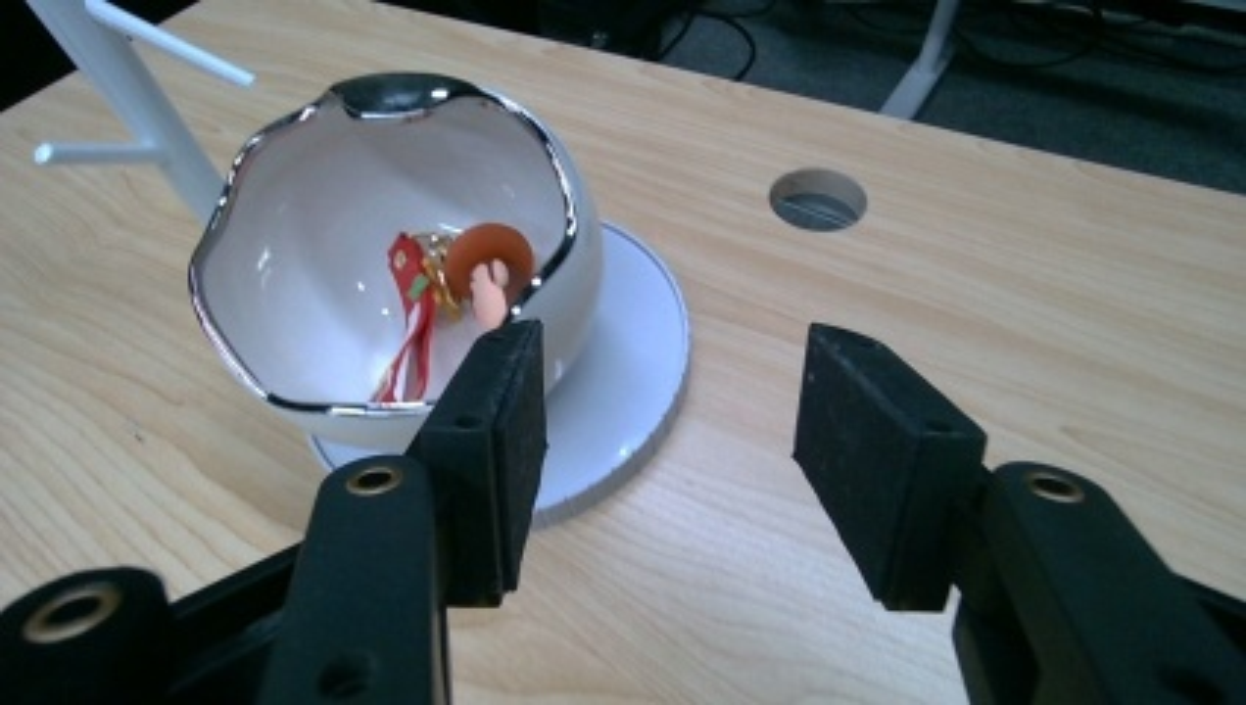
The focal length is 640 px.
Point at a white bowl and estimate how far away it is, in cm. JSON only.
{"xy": [418, 154], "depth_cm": 26.2}
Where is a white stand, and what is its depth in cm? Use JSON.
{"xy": [89, 33], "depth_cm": 22.4}
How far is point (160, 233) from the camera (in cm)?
35.9
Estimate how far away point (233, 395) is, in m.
0.288
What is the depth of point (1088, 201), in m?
0.318
